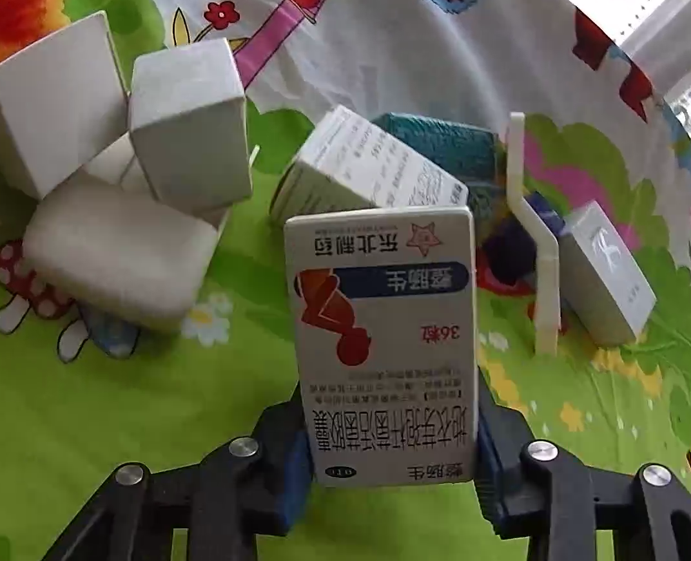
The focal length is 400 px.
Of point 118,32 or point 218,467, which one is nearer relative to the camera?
point 218,467

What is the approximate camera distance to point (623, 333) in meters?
0.201

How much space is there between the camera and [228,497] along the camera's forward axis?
0.219 ft

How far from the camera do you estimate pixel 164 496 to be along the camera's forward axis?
7.1cm

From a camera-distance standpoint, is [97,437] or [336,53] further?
[336,53]

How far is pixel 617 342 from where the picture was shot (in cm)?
20.9

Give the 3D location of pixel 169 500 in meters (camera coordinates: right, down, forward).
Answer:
(-0.039, 0.047, 0.070)

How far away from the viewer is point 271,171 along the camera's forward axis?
0.172 meters

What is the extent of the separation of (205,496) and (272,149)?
0.489 ft

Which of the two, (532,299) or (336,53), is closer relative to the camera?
(336,53)

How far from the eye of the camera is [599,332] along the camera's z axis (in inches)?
8.50

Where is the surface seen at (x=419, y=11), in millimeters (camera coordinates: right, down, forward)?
(39, -158, 192)

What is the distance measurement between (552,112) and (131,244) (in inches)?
10.30

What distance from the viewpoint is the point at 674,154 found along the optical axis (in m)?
0.248

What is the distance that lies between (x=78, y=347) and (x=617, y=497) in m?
0.152

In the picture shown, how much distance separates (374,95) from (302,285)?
15.5 cm

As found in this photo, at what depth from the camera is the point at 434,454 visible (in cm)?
8.7
